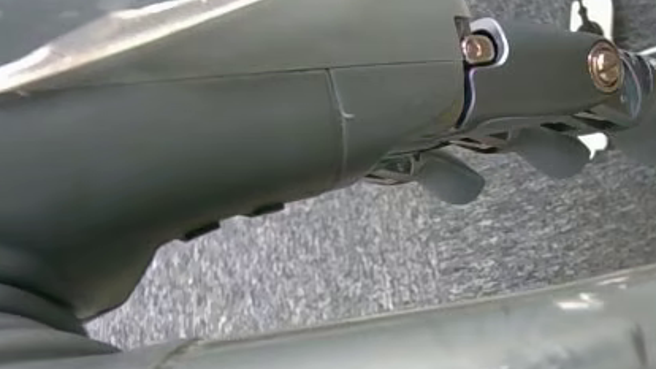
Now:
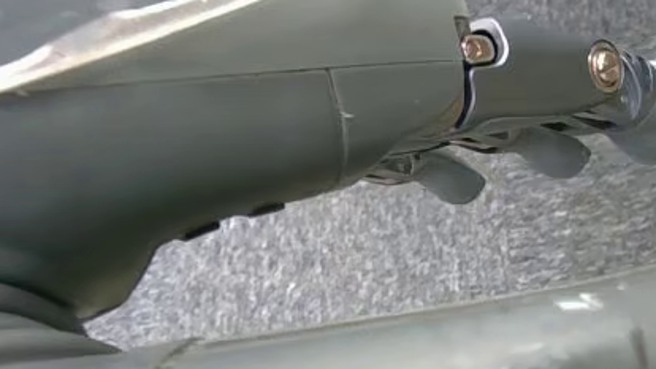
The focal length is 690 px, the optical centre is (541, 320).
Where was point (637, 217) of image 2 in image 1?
[561, 220]
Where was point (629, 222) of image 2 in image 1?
[553, 225]
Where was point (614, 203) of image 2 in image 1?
[537, 208]
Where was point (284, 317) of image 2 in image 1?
hidden
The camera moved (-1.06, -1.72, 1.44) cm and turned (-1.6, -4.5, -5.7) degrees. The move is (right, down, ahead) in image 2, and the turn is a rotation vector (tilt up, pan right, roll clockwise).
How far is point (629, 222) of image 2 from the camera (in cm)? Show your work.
Same point in image 1: (553, 225)
Lens distortion: small
Without the rotation = (553, 225) rotated by (1.6, 4.5, 5.7) degrees = (618, 209)
Parallax in y = 209 − 222 = -13 px
Pixels from centre = 209 − 320 = -111 px
Depth = (focal length × move down − pixels from centre × move ahead) / parallax = (690 × (-1.72) − (-111) × 1.44) / (-13) = (-1186.8 − (-159.84)) / (-13) = -1026.96 / (-13) = 79.0 cm
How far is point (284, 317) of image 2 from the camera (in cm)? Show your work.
Same point in image 1: hidden, so can't triangulate
Depth by eye ≈ 85.9 cm
